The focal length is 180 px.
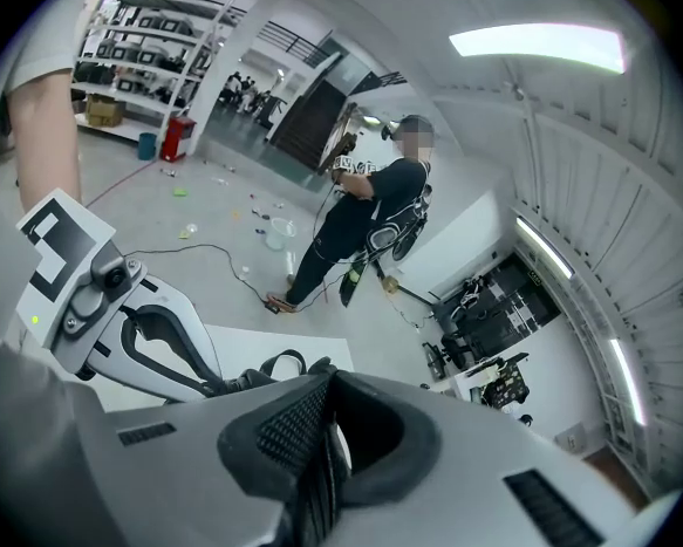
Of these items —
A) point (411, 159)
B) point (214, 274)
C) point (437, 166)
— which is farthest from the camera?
point (437, 166)

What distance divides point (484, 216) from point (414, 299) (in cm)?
217.6

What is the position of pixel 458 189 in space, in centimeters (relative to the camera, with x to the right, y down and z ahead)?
(193.0, -141.4, 252.7)

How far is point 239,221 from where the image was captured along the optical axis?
67.94 inches

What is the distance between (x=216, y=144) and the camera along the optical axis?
198.8cm

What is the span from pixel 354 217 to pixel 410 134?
0.55 m

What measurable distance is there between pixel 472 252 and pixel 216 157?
4.83 metres

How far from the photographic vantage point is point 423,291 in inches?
150.84

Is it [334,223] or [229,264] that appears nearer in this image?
[334,223]

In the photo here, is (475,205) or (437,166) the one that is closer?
(475,205)

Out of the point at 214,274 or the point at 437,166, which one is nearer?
the point at 214,274

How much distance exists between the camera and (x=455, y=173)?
263.5 cm

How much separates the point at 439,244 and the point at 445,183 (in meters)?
1.10

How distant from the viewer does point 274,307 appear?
1381mm

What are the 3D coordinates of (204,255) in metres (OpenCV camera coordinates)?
(-1.107, -0.160, 1.219)

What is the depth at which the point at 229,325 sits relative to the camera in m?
1.06

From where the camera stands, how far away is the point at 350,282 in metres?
1.16

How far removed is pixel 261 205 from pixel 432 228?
2615 millimetres

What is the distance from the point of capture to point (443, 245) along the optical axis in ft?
9.43

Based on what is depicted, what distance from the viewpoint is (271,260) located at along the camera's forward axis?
1704 mm

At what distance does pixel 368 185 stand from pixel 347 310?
59.50 inches

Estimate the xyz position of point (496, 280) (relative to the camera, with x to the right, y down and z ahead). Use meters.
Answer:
(3.788, 0.110, 3.590)

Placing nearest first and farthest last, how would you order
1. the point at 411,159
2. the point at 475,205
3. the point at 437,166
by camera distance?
1. the point at 411,159
2. the point at 475,205
3. the point at 437,166
